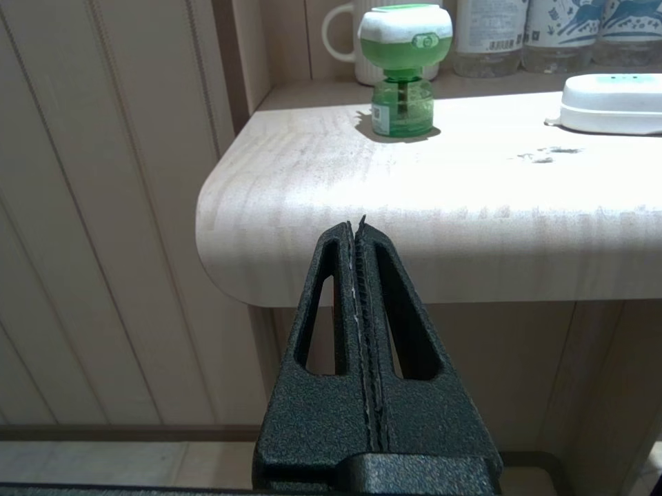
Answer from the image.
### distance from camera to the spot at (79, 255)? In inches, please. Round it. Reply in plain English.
The spot at (79, 255) lies at roughly 27 inches from the camera.

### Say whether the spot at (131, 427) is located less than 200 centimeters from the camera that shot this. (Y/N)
Y.

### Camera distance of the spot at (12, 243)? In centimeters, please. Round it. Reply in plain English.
Seen from the camera, the spot at (12, 243) lies at a depth of 67 centimeters.

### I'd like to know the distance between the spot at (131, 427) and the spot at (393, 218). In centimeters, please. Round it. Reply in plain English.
The spot at (131, 427) and the spot at (393, 218) are 89 centimeters apart.

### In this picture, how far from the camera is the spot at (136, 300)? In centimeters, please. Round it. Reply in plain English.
Measured from the camera, the spot at (136, 300) is 72 centimeters away.

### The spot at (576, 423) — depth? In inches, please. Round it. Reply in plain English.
The estimated depth of the spot at (576, 423) from the camera is 29 inches.

